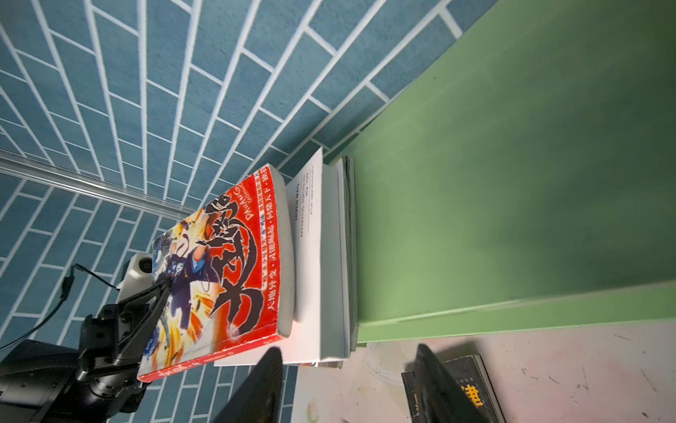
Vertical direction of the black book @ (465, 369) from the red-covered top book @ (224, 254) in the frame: down
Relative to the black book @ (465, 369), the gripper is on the left.
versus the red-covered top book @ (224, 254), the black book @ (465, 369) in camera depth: farther
